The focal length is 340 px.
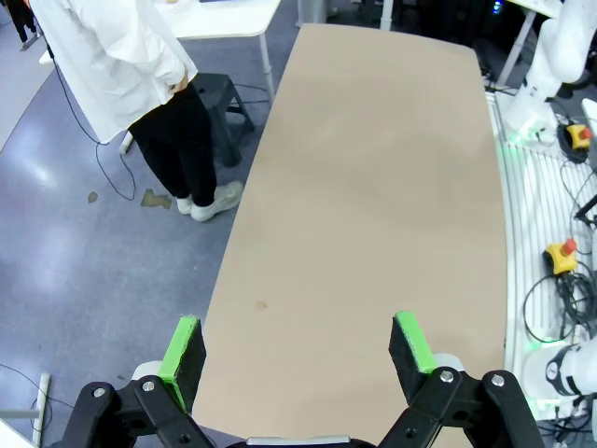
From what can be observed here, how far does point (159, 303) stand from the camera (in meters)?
1.570

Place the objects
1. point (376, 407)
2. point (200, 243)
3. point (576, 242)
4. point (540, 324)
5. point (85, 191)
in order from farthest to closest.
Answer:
point (85, 191) → point (200, 243) → point (576, 242) → point (540, 324) → point (376, 407)

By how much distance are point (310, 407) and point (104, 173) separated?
1990 mm

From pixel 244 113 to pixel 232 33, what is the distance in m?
0.834

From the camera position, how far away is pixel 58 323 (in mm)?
1539

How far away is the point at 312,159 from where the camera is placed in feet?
2.536

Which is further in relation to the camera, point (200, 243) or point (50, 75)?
point (50, 75)

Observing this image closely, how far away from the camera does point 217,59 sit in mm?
2290

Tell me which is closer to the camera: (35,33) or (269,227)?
(269,227)

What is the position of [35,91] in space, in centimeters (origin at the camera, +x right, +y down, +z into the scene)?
(-264.0, -139.3, 247.9)

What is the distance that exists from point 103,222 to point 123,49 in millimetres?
1422

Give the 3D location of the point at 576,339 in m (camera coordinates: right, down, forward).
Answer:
(0.732, 0.286, 0.632)

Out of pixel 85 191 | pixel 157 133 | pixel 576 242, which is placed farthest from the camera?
pixel 85 191

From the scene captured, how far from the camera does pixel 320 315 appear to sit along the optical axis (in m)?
0.625

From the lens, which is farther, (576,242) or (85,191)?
(85,191)

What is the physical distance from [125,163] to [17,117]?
71.04 inches

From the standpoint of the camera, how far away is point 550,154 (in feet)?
2.960

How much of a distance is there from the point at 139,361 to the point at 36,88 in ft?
9.854

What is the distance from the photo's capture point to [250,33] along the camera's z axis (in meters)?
1.030

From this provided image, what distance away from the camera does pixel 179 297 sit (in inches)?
62.19

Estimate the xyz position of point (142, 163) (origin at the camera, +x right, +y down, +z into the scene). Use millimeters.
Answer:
(-962, -410, 1929)

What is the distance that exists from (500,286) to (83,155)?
247.1cm

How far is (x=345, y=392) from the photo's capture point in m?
0.562
